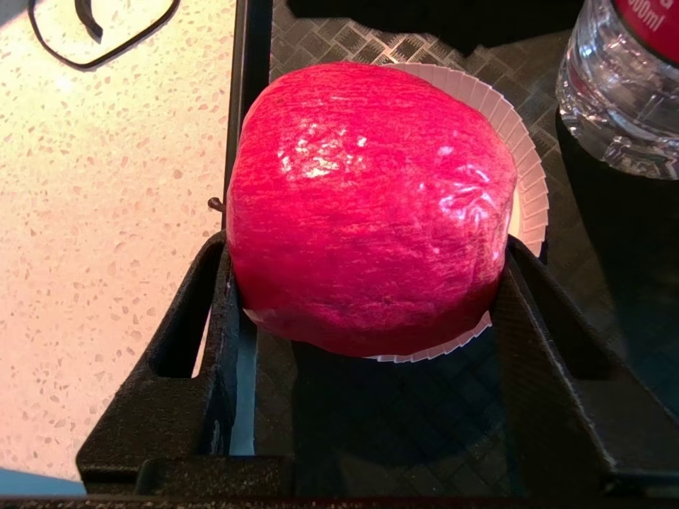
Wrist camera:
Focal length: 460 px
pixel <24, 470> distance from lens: 201 mm.
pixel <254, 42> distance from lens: 227 mm.
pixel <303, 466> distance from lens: 181 mm.
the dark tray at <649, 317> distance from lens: 170 mm.
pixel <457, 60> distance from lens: 204 mm.
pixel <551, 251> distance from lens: 179 mm.
